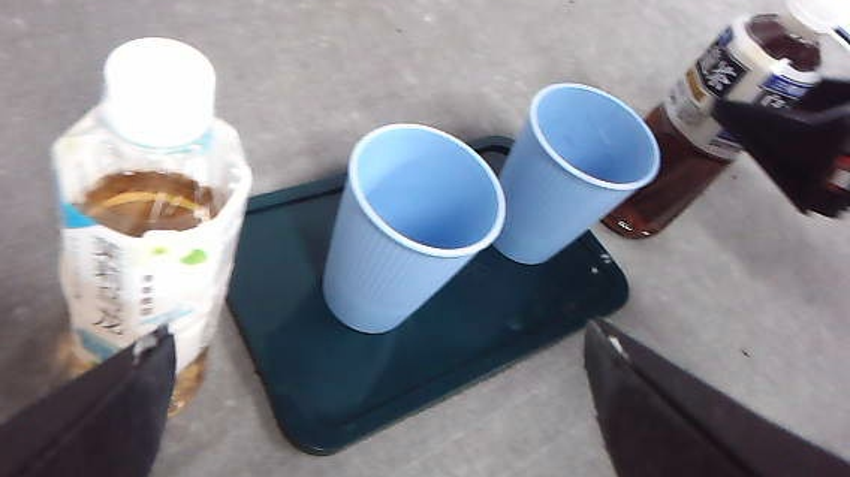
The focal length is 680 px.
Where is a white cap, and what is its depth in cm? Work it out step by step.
Pixel: (159, 81)
Opposite edges: (154, 147), (162, 38)
Size in the image = sqrt((162 - 154)^2 + (147 - 38)^2) = 109 px
Real size ≈ 3.5 cm
Depth = focal length * real size / size in the image = 680 * 3.5 / 109 = 21.8 cm
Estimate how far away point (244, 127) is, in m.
0.482
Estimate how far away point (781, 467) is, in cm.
7.5
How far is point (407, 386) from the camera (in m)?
0.392
